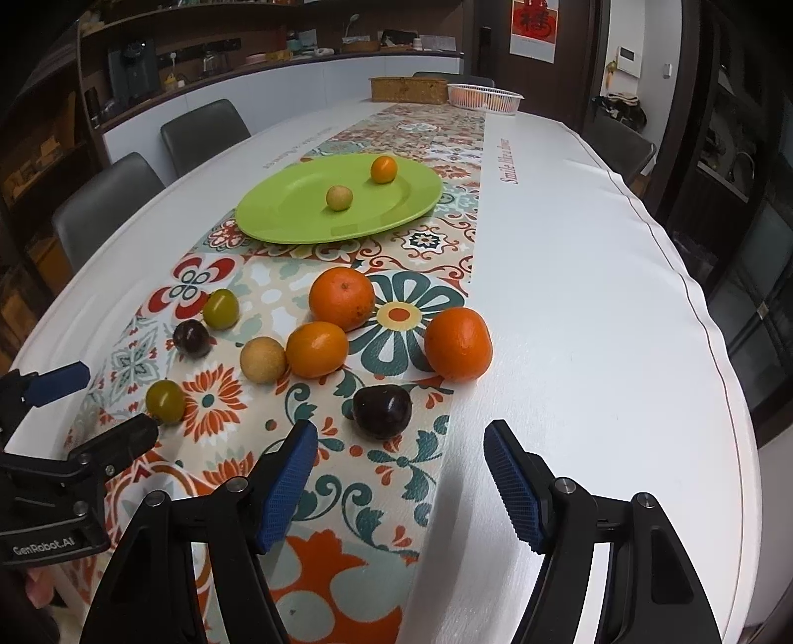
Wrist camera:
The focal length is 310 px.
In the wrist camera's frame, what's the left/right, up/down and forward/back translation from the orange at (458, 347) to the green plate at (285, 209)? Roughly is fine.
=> 15 centimetres left / 14 centimetres up / 14 centimetres forward.
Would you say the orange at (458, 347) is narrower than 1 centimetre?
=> No.
